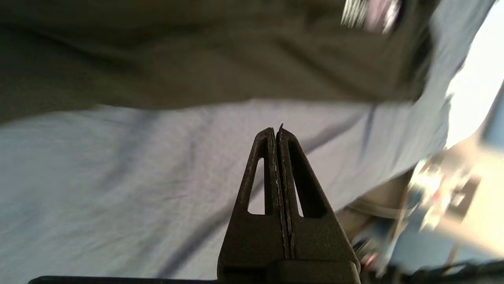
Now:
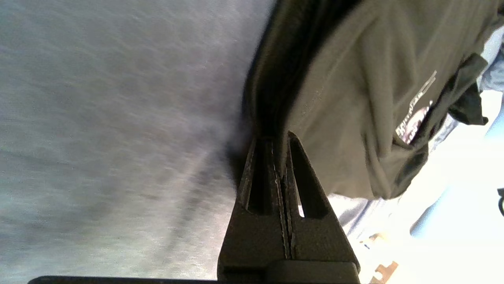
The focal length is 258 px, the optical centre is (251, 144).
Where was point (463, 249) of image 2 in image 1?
out of view
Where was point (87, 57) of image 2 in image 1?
out of view
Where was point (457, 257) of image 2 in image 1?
out of view
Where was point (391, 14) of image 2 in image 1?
out of view
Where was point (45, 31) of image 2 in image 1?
out of view
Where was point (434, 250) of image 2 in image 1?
out of view
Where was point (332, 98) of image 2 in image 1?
out of view
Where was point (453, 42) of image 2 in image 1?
out of view
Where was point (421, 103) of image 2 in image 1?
out of view
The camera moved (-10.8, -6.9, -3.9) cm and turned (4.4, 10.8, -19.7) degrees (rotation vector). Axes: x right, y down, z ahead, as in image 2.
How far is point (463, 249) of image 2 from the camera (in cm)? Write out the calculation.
Match in image 1: out of view, so can't triangulate
Depth ≈ 132.1 cm
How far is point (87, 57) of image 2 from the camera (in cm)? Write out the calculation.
Match in image 1: out of view, so can't triangulate
Depth ≈ 6.3 cm
